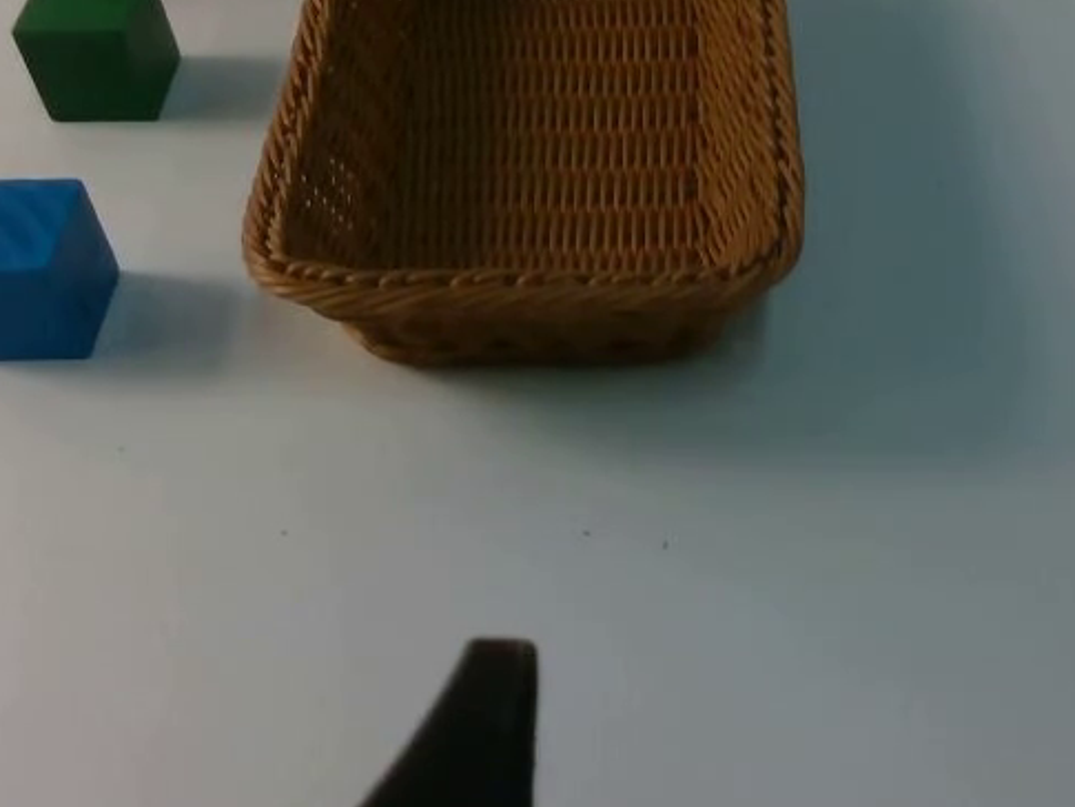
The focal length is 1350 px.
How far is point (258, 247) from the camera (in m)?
0.48
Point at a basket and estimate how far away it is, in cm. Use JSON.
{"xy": [537, 96], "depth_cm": 62.0}
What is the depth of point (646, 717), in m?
0.42
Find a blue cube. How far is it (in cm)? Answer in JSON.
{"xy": [16, 269], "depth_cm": 49.4}
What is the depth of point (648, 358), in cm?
51.4
